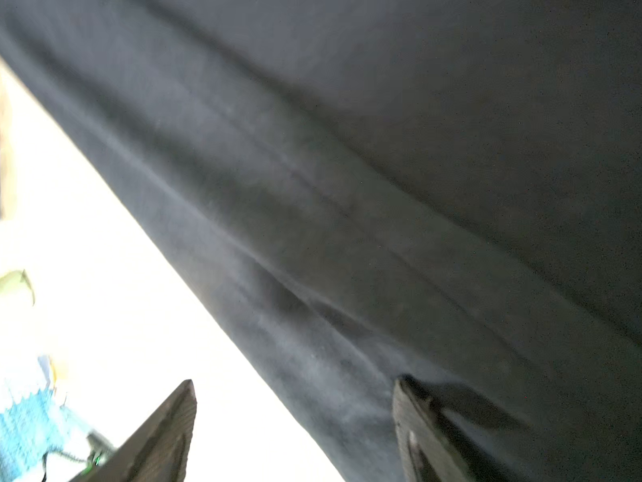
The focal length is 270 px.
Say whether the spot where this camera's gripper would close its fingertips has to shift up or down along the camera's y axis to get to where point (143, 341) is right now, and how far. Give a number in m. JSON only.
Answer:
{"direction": "down", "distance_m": 0.030}

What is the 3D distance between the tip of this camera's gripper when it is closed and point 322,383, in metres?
0.026

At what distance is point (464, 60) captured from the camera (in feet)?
0.216

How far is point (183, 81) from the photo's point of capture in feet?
0.298

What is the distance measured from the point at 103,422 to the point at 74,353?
0.116 m

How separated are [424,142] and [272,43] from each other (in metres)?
0.051

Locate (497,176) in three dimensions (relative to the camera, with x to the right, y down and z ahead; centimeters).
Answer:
(4.2, -1.5, 7.0)

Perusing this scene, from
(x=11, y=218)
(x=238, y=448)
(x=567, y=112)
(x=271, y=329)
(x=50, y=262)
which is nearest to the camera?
(x=567, y=112)

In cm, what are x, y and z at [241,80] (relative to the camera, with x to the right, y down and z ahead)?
(-2.5, -4.7, 8.2)

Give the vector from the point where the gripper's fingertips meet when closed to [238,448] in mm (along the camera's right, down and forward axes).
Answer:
(-46, 82, 85)

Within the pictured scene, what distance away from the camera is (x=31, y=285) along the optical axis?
0.413 metres

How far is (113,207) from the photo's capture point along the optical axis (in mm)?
168

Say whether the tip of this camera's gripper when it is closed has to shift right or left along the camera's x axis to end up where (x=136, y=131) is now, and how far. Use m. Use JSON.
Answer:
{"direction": "left", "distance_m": 0.070}

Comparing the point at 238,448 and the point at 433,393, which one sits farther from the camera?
the point at 238,448

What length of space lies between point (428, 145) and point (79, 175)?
0.776ft

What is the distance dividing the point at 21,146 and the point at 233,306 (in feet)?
1.003

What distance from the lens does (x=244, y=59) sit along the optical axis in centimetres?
8.1

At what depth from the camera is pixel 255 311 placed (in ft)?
0.417

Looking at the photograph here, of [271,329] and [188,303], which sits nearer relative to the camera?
[271,329]

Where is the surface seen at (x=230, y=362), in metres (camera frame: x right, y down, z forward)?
(-0.053, 0.066, 0.152)

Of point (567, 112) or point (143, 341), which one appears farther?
point (143, 341)

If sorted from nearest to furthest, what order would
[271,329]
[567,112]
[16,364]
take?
[567,112] < [271,329] < [16,364]

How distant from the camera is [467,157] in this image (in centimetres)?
7.1

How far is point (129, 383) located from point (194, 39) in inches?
12.49

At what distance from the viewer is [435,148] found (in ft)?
0.241

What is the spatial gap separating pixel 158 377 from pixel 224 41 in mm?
242

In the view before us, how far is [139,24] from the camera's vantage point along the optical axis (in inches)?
3.71
